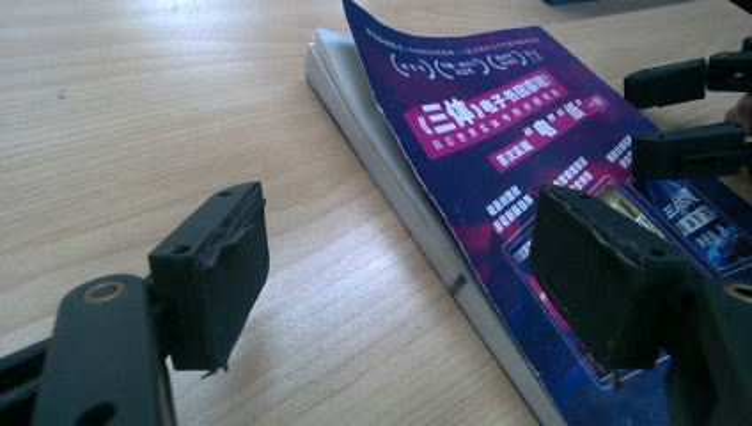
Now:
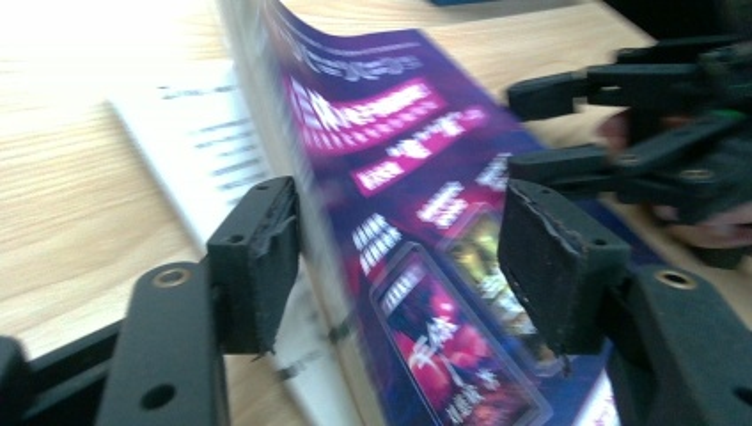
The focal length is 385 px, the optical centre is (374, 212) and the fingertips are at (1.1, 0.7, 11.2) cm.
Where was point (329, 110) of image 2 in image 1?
[464, 108]
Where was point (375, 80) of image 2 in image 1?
[505, 71]
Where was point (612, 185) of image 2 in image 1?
[748, 161]
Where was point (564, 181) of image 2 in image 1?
[698, 157]
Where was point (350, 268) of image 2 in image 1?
[481, 230]
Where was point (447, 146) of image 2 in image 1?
[572, 127]
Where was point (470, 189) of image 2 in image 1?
[595, 163]
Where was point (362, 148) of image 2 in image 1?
[496, 132]
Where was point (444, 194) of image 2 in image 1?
[573, 167]
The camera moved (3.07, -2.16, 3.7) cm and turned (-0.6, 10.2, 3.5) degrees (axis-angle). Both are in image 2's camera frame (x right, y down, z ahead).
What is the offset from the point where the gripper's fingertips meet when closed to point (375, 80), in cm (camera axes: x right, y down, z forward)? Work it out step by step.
Match in image 1: (505, 71)
Lens distortion: small
Corrected for the turn = (505, 71) rotated by (0.6, -10.2, -3.5) degrees = (424, 67)
Parallax in x = 424 - 375 = 49 px
Pixels from centre = 424 - 374 = 50 px
Depth = (focal length × move right - pixels from centre × move ahead) / parallax = (385 × 3.07 - 50 × 3.7) / 49 = (1181.95 - 185) / 49 = 996.95 / 49 = 20.3 cm
Right of the camera = (x - centre x) × depth / focal length = (375 - 374) × 20.3 / 385 = 0.1 cm
Down from the camera = (y - centre y) × depth / focal length = (80 - 212) × 20.3 / 385 = -7.0 cm
From the fingertips = (right, down, depth) - fingertips = (0.1, -7.0, 20.3) - (1.1, 0.7, 11.2) = (-1.0, -7.7, 9.1) cm
Would the fingertips close on that exact spot? no
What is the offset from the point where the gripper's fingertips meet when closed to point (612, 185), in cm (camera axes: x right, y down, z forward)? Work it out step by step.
Match in image 1: (748, 161)
Lens distortion: small
Corrected for the turn = (748, 161) rotated by (0.6, -10.2, -3.5) degrees = (631, 146)
Parallax in y = 146 - 185 = -39 px
Pixels from centre = 146 - 212 = -66 px
Depth = (focal length × move down - pixels from centre × move ahead) / parallax = (385 × (-2.16) - (-66) × 3.7) / (-39) = (-831.6 - (-244.2)) / (-39) = -587.4 / (-39) = 15.1 cm
Right of the camera = (x - centre x) × depth / focal length = (612 - 374) × 15.1 / 385 = 9.3 cm
Down from the camera = (y - centre y) × depth / focal length = (185 - 212) × 15.1 / 385 = -1.1 cm
From the fingertips = (right, down, depth) - fingertips = (9.3, -1.1, 15.1) - (1.1, 0.7, 11.2) = (8.2, -1.8, 3.9) cm
Would the fingertips close on that exact spot? no
